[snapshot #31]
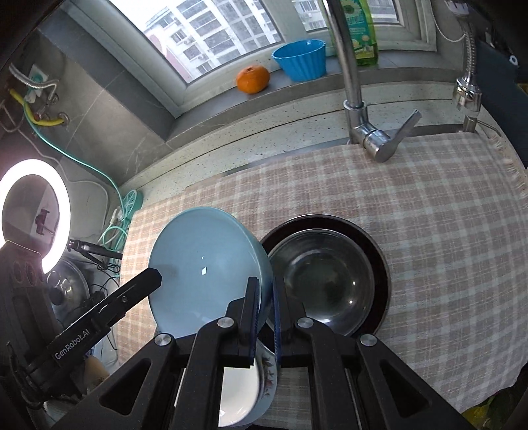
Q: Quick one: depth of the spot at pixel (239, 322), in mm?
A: ~81 mm
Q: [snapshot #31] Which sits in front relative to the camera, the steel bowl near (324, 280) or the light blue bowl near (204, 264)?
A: the light blue bowl
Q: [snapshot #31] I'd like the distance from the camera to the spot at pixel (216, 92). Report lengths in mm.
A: ~444 mm
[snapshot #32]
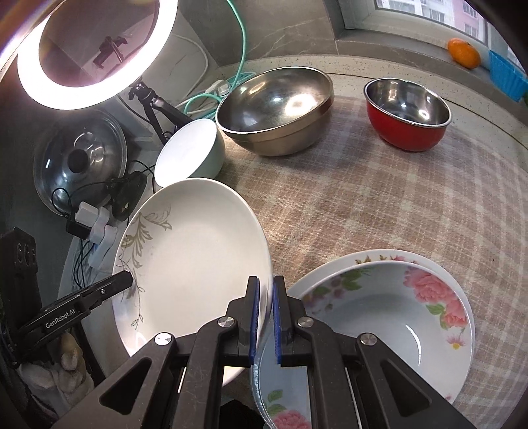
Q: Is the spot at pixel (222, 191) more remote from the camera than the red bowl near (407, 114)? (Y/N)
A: N
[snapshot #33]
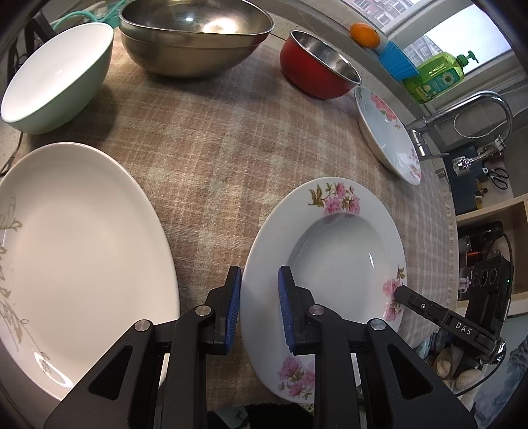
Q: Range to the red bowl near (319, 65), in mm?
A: ~160 mm
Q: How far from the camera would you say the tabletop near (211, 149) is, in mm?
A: ~151 mm
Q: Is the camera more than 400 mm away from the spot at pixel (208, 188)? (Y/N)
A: N
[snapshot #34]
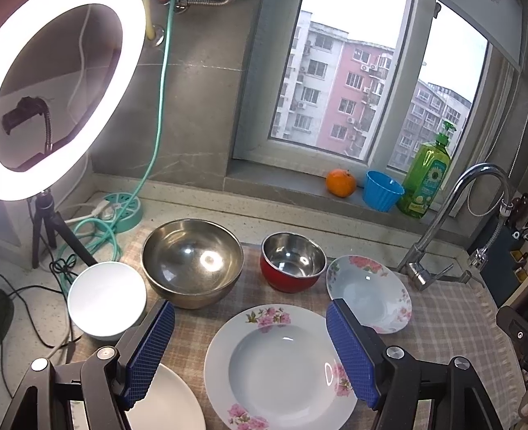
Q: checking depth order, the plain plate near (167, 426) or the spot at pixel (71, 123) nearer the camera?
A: the plain plate near (167, 426)
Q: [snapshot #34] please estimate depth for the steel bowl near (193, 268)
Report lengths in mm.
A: ~354 mm
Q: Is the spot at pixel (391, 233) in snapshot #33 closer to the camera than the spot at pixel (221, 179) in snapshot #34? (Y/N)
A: Y
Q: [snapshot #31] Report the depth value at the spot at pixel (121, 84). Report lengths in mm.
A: ~308 mm
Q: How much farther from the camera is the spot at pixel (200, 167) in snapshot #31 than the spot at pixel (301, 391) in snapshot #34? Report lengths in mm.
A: 224 mm
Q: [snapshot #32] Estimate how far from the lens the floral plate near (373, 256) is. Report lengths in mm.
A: ~145 mm
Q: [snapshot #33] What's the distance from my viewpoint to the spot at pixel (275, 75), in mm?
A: ~204 mm
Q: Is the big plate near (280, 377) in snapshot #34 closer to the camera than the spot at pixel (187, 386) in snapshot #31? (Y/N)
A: N
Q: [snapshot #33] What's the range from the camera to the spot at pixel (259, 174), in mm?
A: ~165 mm
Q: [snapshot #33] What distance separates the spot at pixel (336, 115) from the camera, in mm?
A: ~232 mm
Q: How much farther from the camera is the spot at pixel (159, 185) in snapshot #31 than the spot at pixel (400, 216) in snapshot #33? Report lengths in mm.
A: 293 mm
